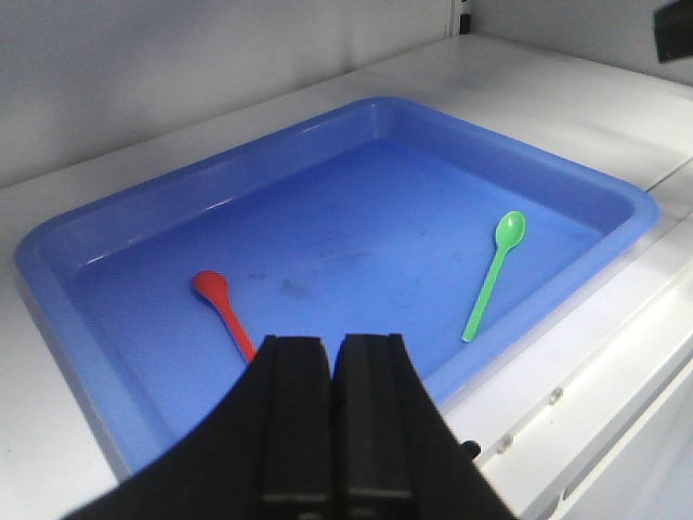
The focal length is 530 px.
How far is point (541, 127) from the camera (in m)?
0.488
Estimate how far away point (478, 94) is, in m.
0.557
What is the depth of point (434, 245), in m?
0.352
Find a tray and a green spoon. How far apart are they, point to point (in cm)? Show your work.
Tray: pixel (350, 221), depth ≈ 37.9 cm
Green spoon: pixel (511, 228), depth ≈ 34.9 cm
Offset across the image ≈ 10.4 cm
Depth offset = 37.9 - 34.9 = 3.0 cm
Total distance = √(offset across the image² + depth offset²) = √(10.4² + 3.0²) = 10.8 cm
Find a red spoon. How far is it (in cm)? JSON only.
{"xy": [210, 284], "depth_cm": 31.9}
